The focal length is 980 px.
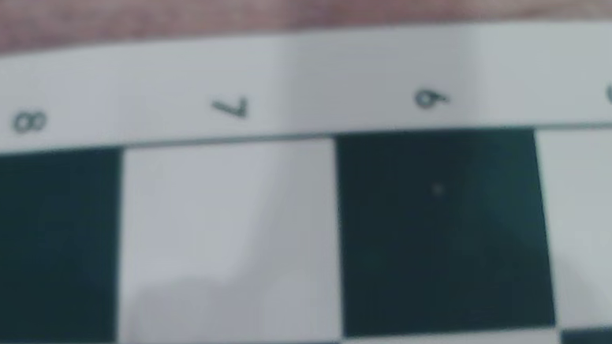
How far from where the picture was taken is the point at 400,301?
0.532ft

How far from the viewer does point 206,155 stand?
0.174 meters

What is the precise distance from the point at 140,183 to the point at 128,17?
0.118 ft

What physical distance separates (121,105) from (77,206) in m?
0.021

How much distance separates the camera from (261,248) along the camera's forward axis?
0.167 metres

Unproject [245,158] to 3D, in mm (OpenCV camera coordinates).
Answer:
(-11, -2, 174)

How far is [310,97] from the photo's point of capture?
178mm

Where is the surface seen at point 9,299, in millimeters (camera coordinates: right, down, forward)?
(-52, 22, 165)

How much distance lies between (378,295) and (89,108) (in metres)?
0.064

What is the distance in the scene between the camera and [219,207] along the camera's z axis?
0.170 m

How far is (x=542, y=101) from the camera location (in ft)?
0.578

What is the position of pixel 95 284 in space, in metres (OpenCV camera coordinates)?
(-0.036, 0.019, 0.165)

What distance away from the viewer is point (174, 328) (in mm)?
162

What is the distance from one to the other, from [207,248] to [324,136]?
0.096 ft

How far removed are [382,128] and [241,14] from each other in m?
0.036

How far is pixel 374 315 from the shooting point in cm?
16.2

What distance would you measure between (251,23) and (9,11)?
50mm

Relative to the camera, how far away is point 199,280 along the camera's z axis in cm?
16.5
